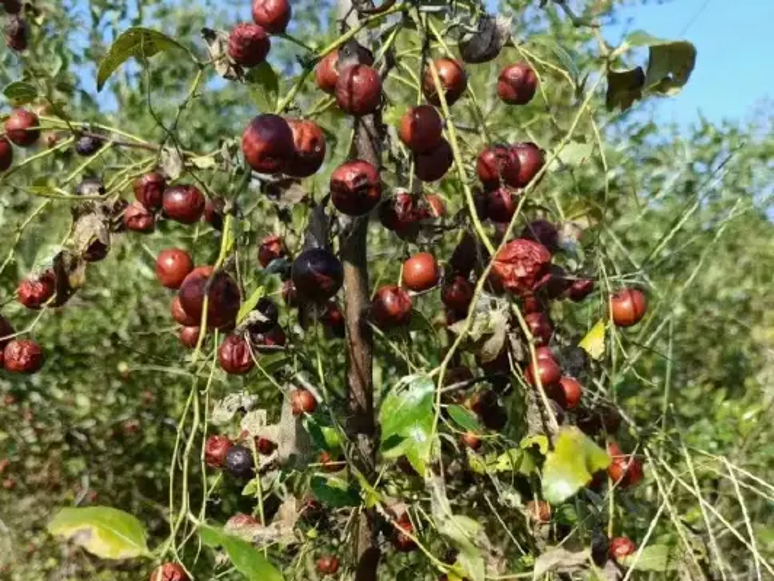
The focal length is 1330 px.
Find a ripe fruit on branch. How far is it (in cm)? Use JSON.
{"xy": [268, 143], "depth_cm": 47.1}
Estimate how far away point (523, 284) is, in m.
0.490
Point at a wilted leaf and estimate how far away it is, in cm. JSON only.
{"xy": [102, 532], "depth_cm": 38.1}
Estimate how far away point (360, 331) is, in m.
0.580
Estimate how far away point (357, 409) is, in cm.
59.4
